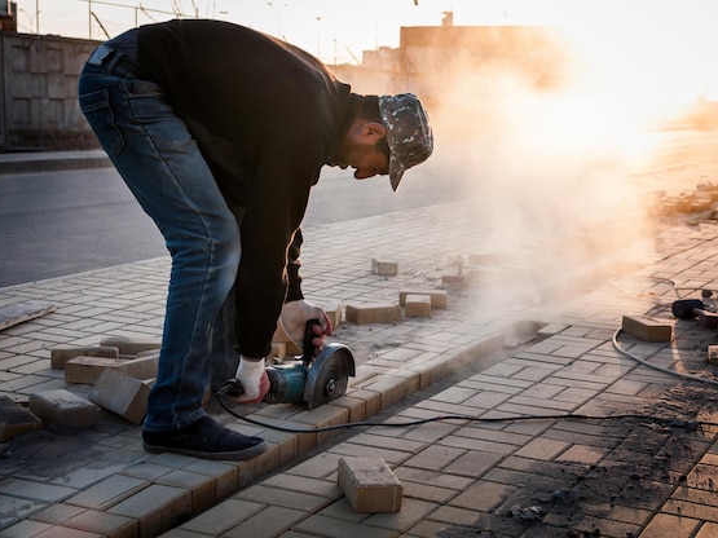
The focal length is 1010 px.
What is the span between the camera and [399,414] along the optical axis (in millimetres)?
4742

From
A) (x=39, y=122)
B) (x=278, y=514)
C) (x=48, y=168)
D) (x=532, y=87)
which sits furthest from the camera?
(x=532, y=87)

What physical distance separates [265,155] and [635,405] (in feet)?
7.87

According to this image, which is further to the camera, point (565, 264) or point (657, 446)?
point (565, 264)

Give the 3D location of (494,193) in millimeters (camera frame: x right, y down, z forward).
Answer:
(2243, -1249, 16751)

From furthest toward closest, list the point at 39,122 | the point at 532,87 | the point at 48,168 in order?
1. the point at 532,87
2. the point at 39,122
3. the point at 48,168

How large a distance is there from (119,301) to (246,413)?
2858mm

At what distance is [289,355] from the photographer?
5.68 meters

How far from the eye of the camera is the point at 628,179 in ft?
65.2

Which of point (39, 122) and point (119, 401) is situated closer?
point (119, 401)

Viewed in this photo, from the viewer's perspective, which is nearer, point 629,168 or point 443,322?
point 443,322

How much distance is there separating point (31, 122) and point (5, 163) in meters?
5.36

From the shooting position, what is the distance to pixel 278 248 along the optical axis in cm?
369

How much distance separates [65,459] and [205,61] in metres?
1.66

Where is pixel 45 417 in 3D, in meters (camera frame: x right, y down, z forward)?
(-1.38, 0.65, 4.46)

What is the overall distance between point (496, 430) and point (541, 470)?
526 mm

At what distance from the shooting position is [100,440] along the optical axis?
168 inches

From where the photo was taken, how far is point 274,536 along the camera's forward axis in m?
3.35

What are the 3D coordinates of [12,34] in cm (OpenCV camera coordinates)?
(-811, -549, 2373)

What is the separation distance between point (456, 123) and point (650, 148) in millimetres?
10524

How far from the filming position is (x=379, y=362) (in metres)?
5.71

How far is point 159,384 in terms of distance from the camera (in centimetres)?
398

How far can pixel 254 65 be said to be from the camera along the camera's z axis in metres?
3.76
